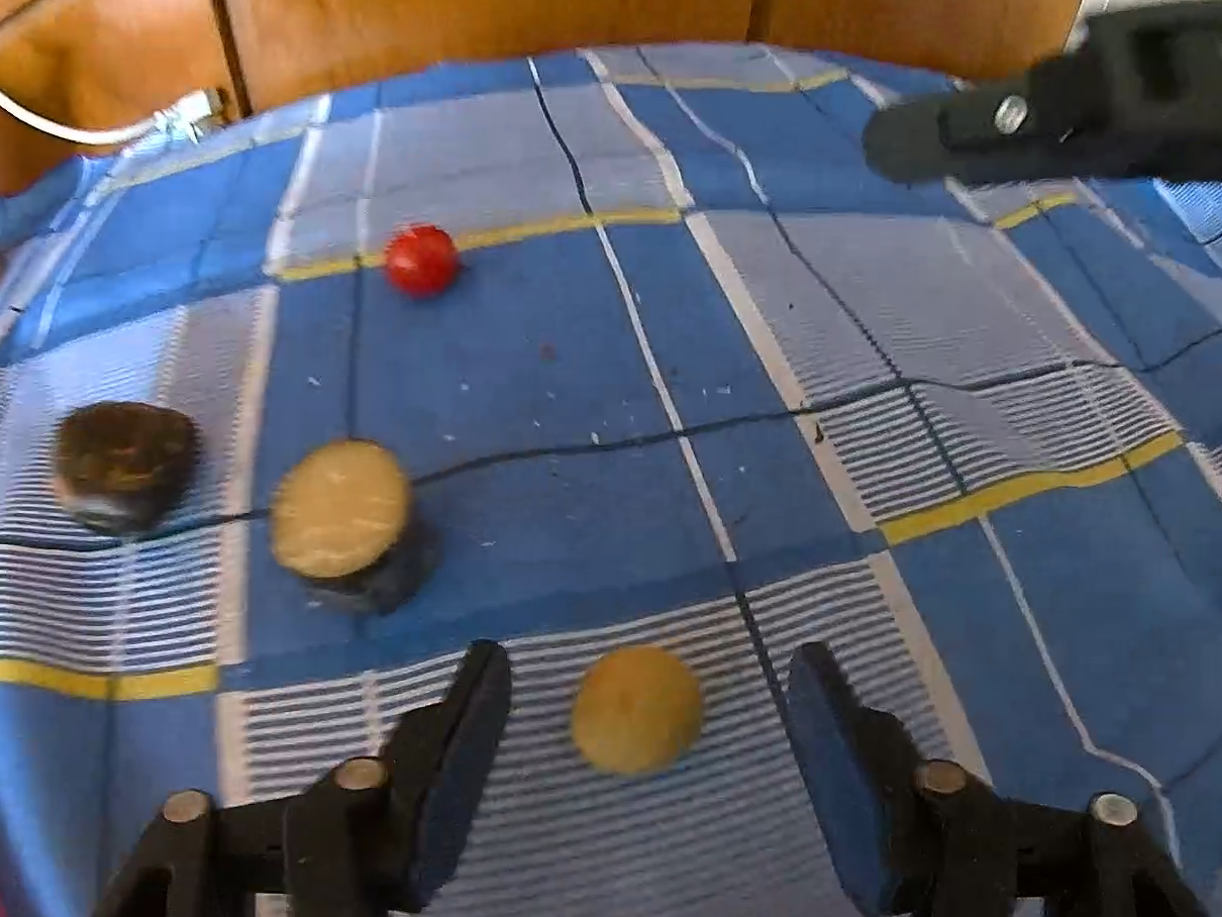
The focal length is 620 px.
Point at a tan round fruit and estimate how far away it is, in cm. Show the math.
Position in the image: (638, 704)
Edge pixels: (573, 710), (702, 710)
Span in pixels = 702 − 573 = 129 px
Actual span ≈ 2.6 cm
Distance = focal length × actual span ÷ span in pixels = 620 × 2.6 ÷ 129 = 12.5 cm
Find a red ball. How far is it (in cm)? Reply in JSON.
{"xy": [419, 258], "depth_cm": 19.1}
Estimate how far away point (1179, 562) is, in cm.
16.6
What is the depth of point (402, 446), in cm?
16.8
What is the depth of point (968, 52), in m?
0.430
